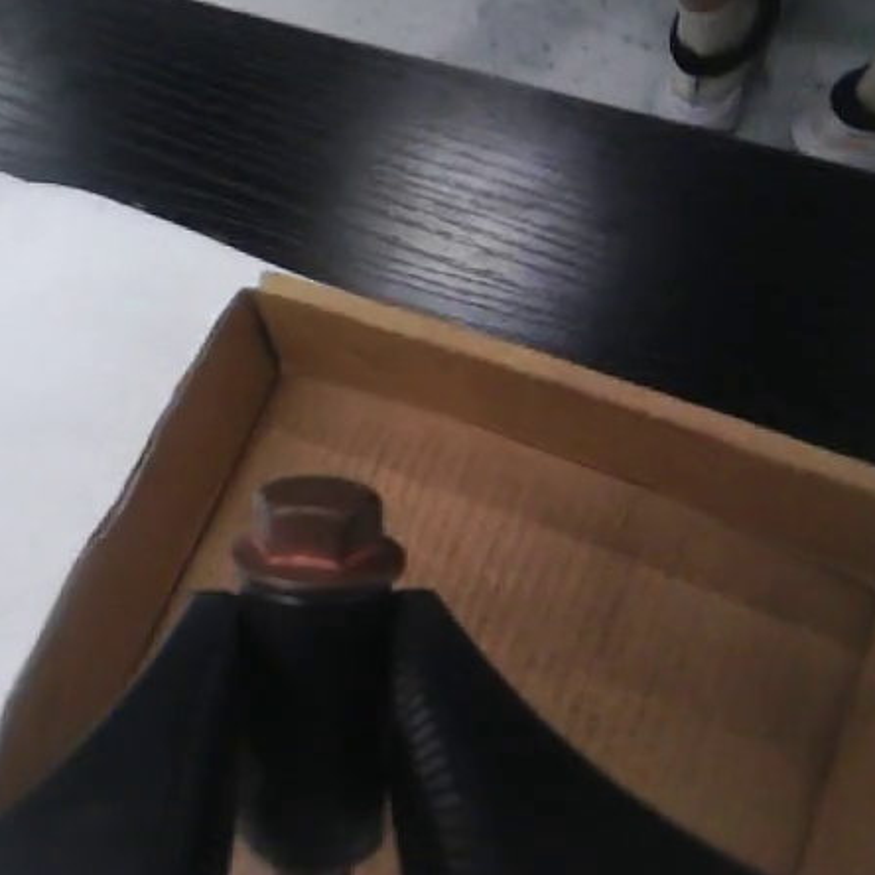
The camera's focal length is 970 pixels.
Which is it for the bolt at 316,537 to reach the cardboard box at 710,594: farther from the camera, or closer to it?

farther

Using the bolt as the anchor, say whether the cardboard box at 710,594 is right or left of it in the image.

right

Is the width of the bolt over 2.6 centimeters? True or false?

False

